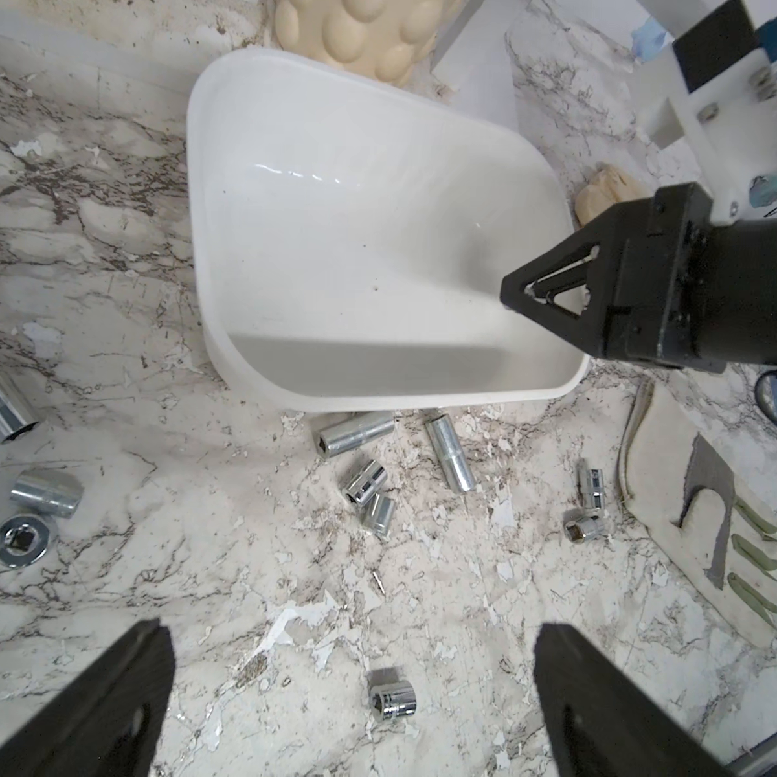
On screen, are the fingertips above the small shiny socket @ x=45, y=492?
no
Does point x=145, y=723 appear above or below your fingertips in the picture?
below
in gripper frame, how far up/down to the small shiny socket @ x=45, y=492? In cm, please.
2.9 down
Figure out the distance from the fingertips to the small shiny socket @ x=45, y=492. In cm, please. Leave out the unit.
15.7
